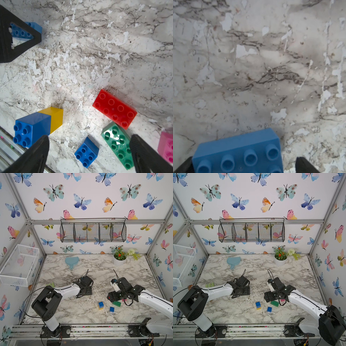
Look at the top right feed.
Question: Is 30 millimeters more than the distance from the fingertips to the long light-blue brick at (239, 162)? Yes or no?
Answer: Yes

